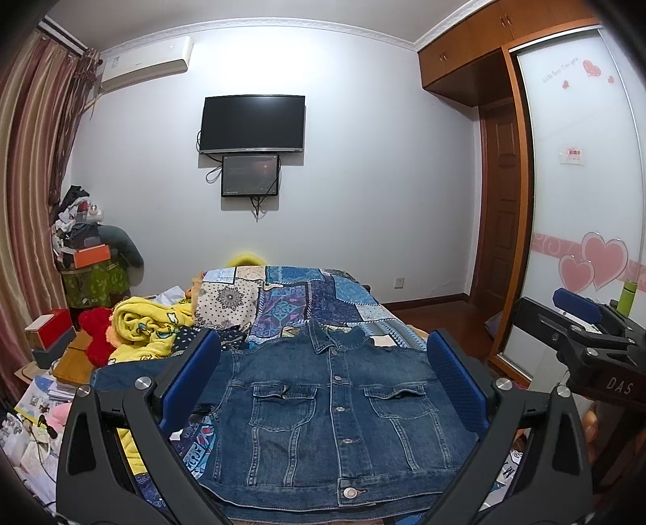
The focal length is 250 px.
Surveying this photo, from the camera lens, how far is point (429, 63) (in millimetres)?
1529

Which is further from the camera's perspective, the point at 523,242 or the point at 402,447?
the point at 523,242

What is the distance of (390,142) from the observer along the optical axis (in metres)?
1.802

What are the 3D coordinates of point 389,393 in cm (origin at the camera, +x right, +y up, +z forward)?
(13.8, -27.4, 45.4)

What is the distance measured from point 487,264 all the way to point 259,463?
2465 mm

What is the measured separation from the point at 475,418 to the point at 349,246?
1.882m

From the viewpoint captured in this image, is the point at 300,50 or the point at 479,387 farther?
the point at 300,50

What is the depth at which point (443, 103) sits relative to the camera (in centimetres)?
182.7

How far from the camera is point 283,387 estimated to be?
45.3cm

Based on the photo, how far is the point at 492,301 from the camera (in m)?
1.952

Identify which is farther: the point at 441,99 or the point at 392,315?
the point at 441,99

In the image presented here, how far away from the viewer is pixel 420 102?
5.833 ft

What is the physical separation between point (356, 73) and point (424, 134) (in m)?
0.802

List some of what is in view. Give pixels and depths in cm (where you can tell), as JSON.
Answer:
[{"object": "red plush toy", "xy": [96, 334]}, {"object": "blue denim jacket", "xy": [336, 411], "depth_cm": 38.7}, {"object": "wardrobe", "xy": [581, 181]}, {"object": "patchwork bedspread", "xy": [306, 299], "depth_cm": 89.7}, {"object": "yellow blanket", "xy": [141, 327], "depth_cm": 54.5}]

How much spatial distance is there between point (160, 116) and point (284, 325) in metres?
1.779

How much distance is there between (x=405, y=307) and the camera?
7.234 ft

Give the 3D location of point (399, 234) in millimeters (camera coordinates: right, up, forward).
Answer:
(639, 227, 2012)

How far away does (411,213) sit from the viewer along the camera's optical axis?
1993 mm
